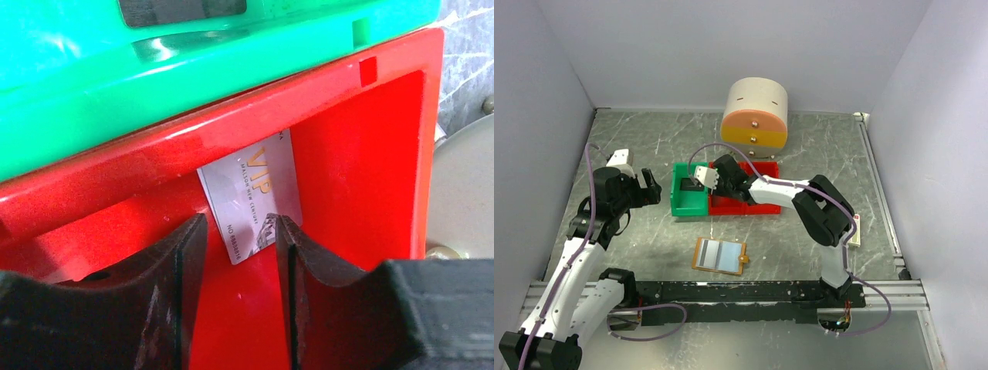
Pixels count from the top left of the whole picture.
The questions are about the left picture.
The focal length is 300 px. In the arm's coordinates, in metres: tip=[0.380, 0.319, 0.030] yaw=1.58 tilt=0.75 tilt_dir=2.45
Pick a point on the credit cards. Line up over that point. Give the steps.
Credit cards: pixel (251, 200)
Spot straight below the gripper: (232, 206)
Offset right in the picture ≈ 0.012 m
Offset up in the picture ≈ 0.001 m
Picture right, in the arm's axes = (cos(yaw), sin(yaw)) = (cos(1.58), sin(1.58)) = (-0.009, 1.000)
Picture up, in the arm's axes = (-sin(yaw), cos(yaw)) = (-1.000, -0.009)
Move = offset right × picture right + offset up × picture up = 0.012 × (-0.009, 1.000) + 0.001 × (-1.000, -0.009) = (-0.001, 0.012) m
Goal = tip + move = (0.380, 0.319) + (-0.001, 0.012) = (0.379, 0.331) m
Length of the move = √((-0.001)² + 0.012²) = 0.012 m
Lined up before moving (within 0.02 m)? 0.012 < 0.02, so yes
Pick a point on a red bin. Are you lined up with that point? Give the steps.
Red bin: pixel (363, 154)
Spot straight below the gripper: (232, 206)
Offset right in the picture ≈ 0.035 m
Offset up in the picture ≈ 0.036 m
Picture right, in the arm's axes = (cos(yaw), sin(yaw)) = (cos(1.58), sin(1.58)) = (-0.009, 1.000)
Picture up, in the arm's axes = (-sin(yaw), cos(yaw)) = (-1.000, -0.009)
Move = offset right × picture right + offset up × picture up = 0.035 × (-0.009, 1.000) + 0.036 × (-1.000, -0.009) = (-0.036, 0.035) m
Goal = tip + move = (0.380, 0.319) + (-0.036, 0.035) = (0.344, 0.354) m
Length of the move = √((-0.036)² + 0.035²) = 0.050 m
Lined up (within 0.02 m)? 0.050 ≥ 0.02, so no
